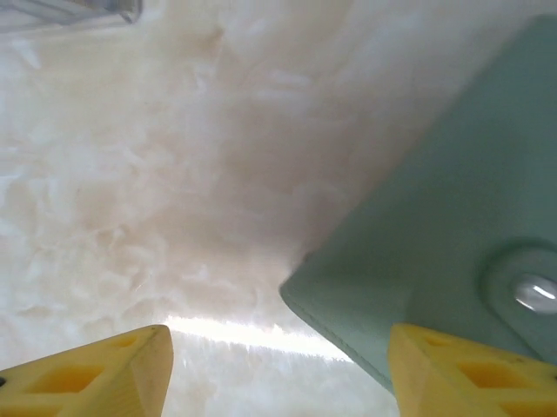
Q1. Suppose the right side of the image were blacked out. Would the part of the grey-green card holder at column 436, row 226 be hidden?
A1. Yes.

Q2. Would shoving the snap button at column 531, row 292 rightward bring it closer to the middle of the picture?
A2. No.

